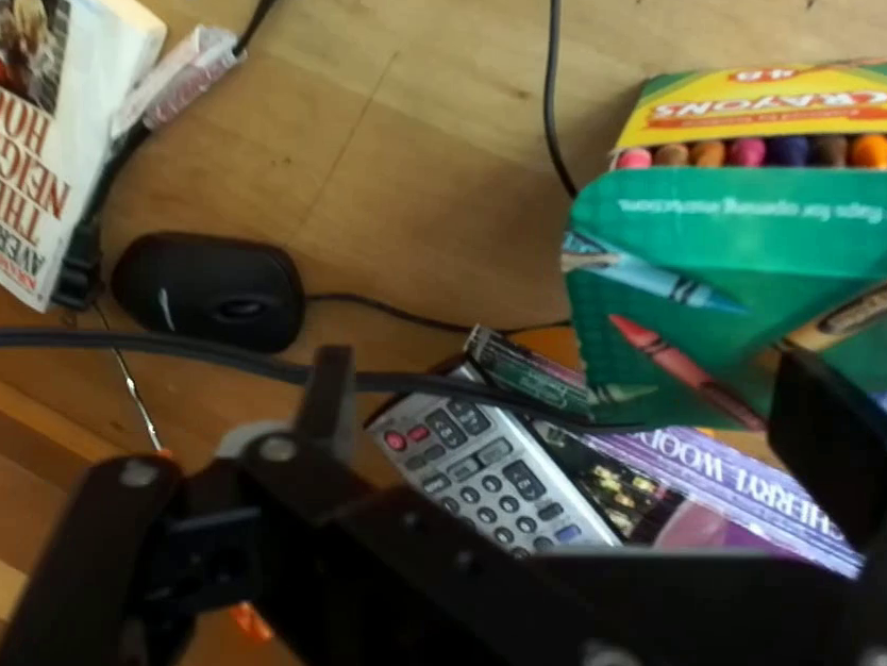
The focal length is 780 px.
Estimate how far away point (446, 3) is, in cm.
28.9
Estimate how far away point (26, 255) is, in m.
0.400
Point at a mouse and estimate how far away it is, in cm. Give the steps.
Location: (206, 290)
Edges: (113, 267), (305, 306)
Size in pixels = √((305 − 113)² + (306 − 267)²) = 196 px
True size ≈ 9.9 cm
Distance from the camera = focal length × true size / size in pixels = 780 × 9.9 / 196 = 39.4 cm
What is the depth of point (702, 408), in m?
0.179
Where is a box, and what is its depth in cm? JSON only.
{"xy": [774, 107], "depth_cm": 21.0}
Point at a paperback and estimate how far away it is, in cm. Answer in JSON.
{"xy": [15, 107], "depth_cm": 36.0}
